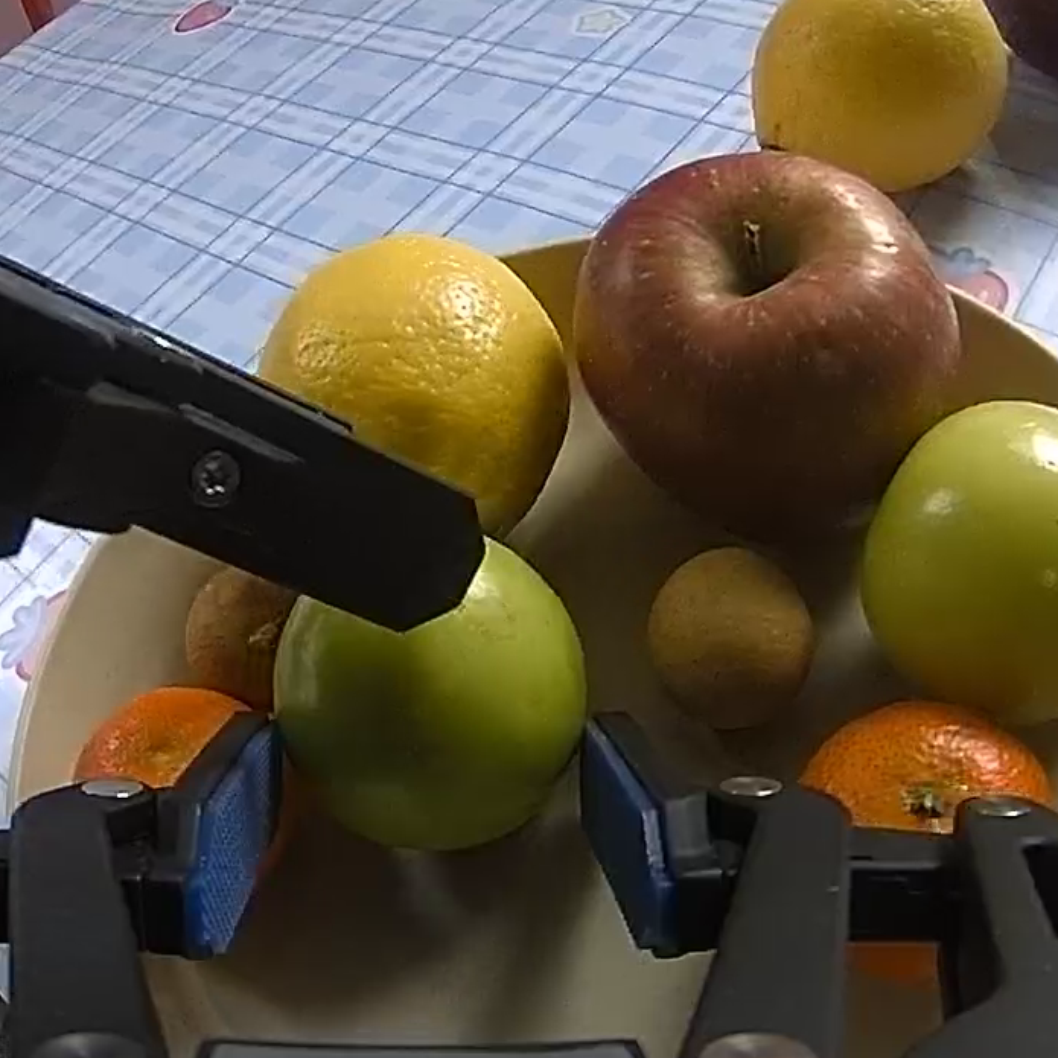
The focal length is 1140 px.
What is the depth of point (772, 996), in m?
0.064
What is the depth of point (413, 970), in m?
0.164
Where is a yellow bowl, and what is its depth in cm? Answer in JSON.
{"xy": [492, 946], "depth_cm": 16.3}
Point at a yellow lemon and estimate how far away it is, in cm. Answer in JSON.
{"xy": [416, 341], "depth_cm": 18.4}
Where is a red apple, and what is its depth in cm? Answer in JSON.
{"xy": [763, 321], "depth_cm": 15.9}
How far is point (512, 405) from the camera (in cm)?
18.7
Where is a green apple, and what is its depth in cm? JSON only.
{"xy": [1008, 560], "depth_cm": 13.6}
